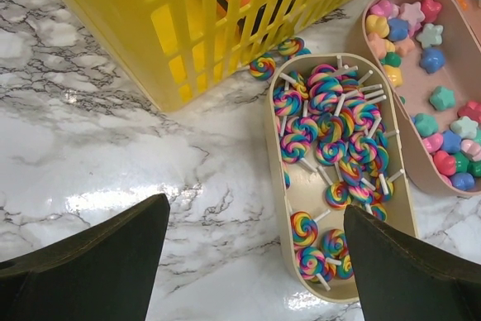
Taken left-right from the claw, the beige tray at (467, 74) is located 19.6 centimetres right.
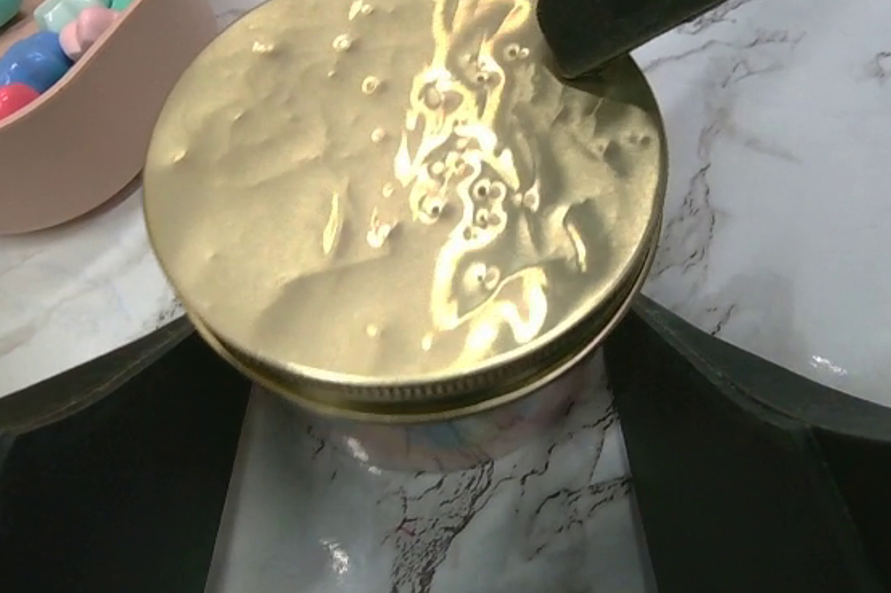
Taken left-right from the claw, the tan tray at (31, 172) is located 9.2 centimetres left.
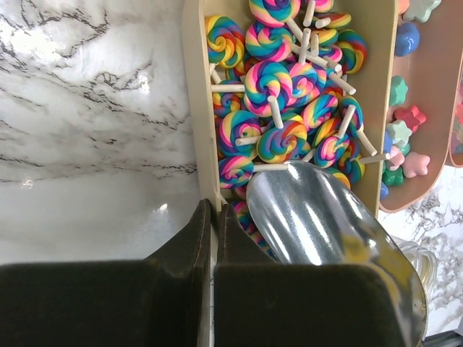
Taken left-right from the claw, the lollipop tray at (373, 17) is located 8.2 centimetres right.
